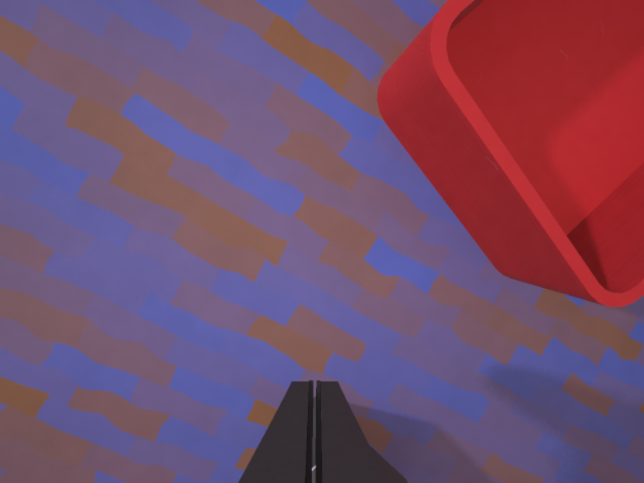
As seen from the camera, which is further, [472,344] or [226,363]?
[472,344]

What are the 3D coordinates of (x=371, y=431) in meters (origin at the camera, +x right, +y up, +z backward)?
(0.028, -0.105, -0.179)

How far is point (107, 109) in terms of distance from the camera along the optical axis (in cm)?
14.2

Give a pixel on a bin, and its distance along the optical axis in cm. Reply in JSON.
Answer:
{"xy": [549, 124], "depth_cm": 17.5}

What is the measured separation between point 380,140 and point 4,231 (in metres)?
0.176

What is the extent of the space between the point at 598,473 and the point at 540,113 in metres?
0.230

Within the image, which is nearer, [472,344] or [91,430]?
[91,430]

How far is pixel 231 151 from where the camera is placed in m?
0.152

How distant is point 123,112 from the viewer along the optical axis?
0.143 metres

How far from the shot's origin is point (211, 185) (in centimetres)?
15.2

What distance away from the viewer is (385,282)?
0.172 meters

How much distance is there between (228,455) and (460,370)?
134mm

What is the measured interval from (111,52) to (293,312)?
143 millimetres

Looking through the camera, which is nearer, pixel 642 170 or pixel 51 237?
pixel 51 237

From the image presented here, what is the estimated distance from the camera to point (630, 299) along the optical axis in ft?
0.435

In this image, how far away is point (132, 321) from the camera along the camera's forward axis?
0.501ft

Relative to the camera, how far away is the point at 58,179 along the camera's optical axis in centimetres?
14.2

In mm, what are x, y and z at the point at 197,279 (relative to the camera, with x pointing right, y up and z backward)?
(-60, -18, -156)
